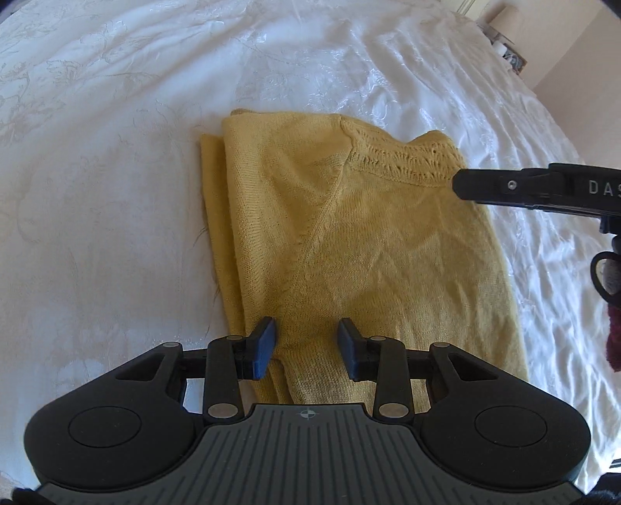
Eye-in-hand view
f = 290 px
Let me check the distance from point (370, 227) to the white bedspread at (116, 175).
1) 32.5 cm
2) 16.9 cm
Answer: 2)
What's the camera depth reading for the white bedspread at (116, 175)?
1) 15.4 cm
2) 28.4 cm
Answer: 1)
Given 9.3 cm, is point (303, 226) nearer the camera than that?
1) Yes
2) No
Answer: 2)
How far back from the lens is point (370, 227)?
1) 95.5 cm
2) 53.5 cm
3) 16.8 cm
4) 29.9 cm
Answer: 3)
